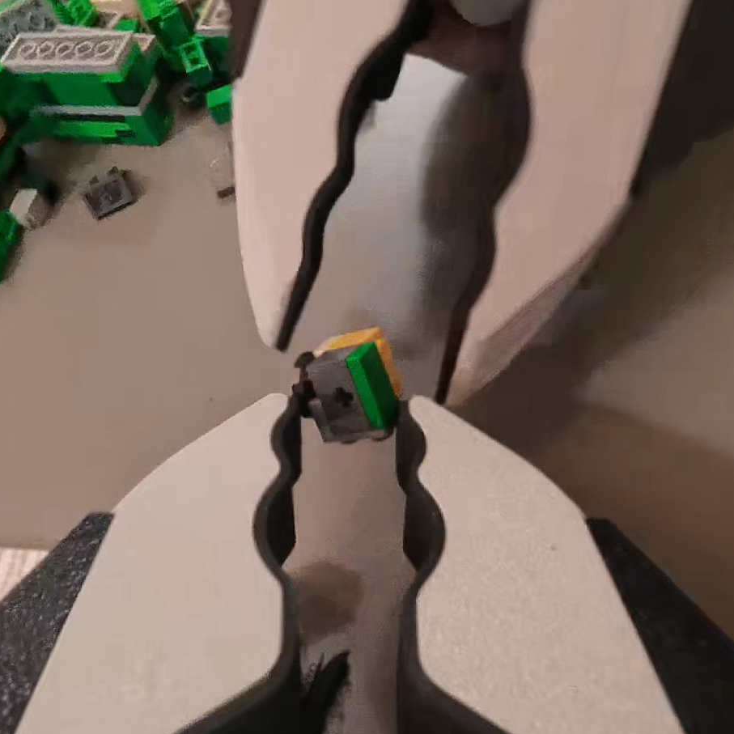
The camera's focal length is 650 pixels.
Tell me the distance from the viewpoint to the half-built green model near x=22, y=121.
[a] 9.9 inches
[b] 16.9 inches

a

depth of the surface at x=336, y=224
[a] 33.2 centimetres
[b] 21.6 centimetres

b

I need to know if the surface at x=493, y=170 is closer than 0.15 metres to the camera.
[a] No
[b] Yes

a

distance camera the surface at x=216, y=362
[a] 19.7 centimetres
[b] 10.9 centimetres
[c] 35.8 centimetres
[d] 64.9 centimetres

a

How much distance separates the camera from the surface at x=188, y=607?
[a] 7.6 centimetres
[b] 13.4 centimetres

a

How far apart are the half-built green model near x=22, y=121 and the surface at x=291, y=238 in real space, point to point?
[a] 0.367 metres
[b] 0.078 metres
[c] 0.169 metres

c

